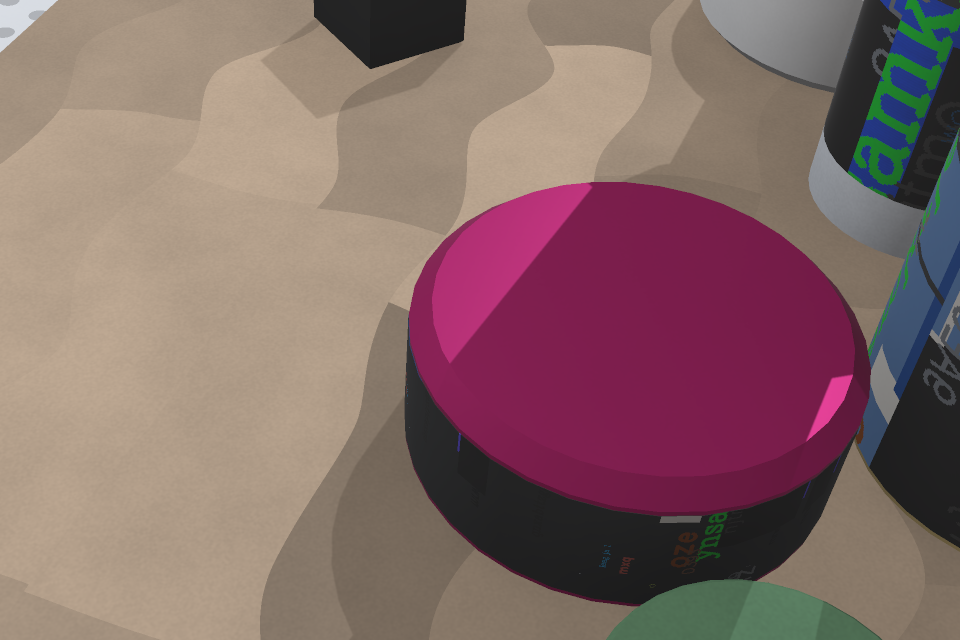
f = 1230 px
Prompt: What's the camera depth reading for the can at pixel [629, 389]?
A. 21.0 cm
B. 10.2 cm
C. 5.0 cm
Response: A

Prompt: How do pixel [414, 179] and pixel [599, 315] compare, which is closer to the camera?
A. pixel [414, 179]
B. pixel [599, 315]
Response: B

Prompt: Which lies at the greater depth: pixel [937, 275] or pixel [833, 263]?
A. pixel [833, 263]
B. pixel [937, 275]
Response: A

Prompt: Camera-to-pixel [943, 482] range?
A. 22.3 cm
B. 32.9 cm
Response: A

